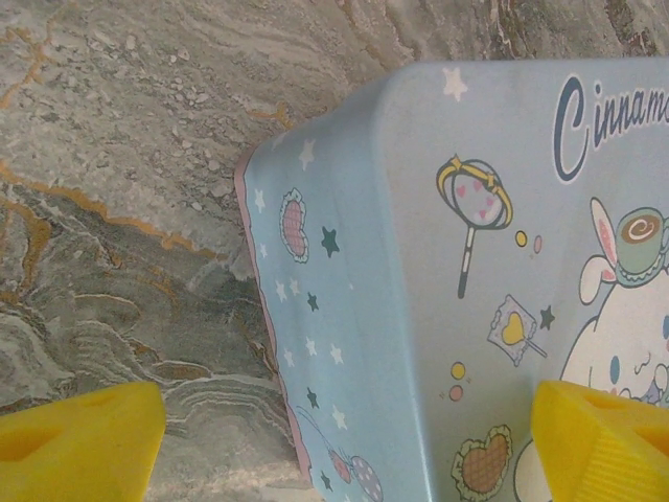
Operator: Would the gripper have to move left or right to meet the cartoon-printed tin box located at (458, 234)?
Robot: right
